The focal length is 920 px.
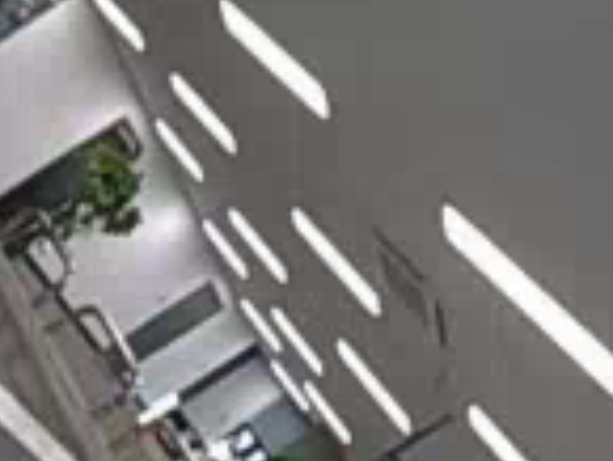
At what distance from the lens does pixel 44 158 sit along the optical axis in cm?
854.7

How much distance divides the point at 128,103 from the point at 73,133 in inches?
24.18

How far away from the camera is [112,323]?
8630mm

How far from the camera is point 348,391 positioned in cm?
870.6

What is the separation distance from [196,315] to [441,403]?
2.75 m

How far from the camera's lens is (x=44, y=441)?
19.150 ft

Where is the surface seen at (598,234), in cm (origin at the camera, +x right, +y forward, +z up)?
(111.5, 389.1, -2.4)

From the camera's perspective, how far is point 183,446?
8506mm

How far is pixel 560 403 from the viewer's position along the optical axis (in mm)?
5300

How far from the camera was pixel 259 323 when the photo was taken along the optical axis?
8.97 meters

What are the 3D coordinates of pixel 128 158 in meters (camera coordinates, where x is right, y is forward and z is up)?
(-1.739, 8.793, 0.696)

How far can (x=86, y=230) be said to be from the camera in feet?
28.26

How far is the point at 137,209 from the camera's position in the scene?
875.0 cm

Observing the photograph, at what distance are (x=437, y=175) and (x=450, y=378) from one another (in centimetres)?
225.7

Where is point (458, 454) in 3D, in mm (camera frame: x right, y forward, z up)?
(1159, 7544, -1785)
